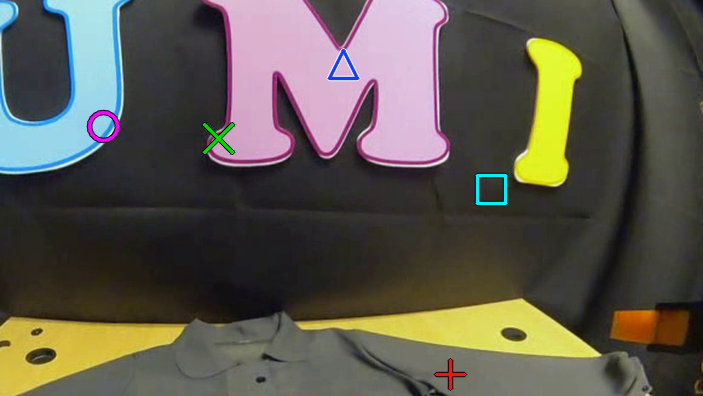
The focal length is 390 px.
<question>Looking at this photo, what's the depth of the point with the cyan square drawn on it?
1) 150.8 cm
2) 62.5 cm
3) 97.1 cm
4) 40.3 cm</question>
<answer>2) 62.5 cm</answer>
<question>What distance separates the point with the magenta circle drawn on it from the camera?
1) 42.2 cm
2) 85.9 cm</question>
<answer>1) 42.2 cm</answer>
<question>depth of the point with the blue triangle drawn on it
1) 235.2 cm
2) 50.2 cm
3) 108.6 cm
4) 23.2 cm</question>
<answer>2) 50.2 cm</answer>
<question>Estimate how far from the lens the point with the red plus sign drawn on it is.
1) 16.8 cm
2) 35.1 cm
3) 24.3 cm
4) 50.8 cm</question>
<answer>4) 50.8 cm</answer>
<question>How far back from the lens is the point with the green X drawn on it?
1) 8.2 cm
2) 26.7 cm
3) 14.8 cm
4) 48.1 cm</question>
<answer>4) 48.1 cm</answer>
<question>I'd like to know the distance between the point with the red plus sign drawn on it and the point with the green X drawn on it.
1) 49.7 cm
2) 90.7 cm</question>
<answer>1) 49.7 cm</answer>
